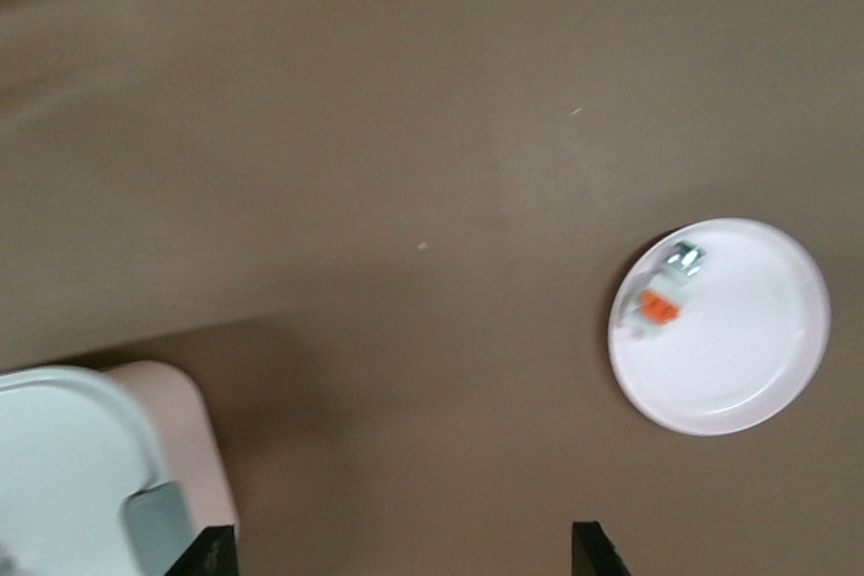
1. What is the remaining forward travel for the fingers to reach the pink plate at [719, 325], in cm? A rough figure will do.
Approximately 33 cm
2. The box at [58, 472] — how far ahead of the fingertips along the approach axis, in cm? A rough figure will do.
Approximately 18 cm
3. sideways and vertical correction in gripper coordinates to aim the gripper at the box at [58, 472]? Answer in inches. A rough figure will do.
9 in to the left / 2 in down
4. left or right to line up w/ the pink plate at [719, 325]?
Right
